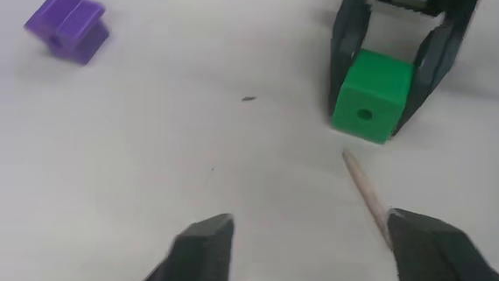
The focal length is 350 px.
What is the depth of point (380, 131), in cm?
16.4
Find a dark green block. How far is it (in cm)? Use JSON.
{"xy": [374, 91], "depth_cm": 15.1}
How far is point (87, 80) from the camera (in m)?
0.20
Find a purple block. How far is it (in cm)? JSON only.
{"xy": [66, 22], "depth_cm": 18.0}
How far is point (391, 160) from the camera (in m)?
0.17
